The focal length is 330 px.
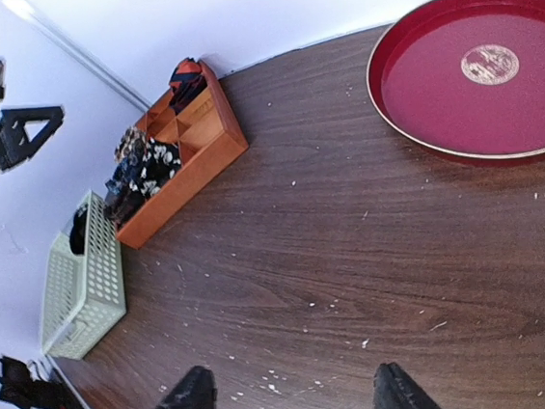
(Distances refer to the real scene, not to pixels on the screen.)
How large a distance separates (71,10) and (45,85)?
0.20 metres

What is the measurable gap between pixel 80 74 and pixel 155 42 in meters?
0.28

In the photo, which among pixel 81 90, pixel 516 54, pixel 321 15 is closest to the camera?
pixel 516 54

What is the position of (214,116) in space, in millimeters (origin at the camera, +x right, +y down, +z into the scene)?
(-93, -140, 505)

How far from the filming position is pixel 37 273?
0.65 metres

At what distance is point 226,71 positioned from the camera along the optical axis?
0.70 m

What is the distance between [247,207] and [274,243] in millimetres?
75

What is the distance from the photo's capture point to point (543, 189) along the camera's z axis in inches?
8.41

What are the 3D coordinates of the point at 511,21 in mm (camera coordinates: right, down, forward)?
(306, -239, 298)

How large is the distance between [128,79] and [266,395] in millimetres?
859

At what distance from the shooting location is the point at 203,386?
9.0 cm

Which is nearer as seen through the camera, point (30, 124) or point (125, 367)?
point (125, 367)

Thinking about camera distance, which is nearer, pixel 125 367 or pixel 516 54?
pixel 516 54

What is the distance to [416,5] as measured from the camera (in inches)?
16.34

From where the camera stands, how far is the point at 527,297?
0.19 m

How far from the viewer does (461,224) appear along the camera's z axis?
250mm

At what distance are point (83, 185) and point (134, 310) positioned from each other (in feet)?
1.50

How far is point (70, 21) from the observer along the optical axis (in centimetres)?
65.0

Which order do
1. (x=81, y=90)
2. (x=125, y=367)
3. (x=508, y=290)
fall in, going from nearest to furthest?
1. (x=508, y=290)
2. (x=125, y=367)
3. (x=81, y=90)

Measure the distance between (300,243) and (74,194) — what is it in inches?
26.63

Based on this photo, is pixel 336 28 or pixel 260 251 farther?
pixel 336 28

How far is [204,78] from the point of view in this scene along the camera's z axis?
0.59 m

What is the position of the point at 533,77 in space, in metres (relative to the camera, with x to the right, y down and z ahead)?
(0.276, -0.137, 0.253)
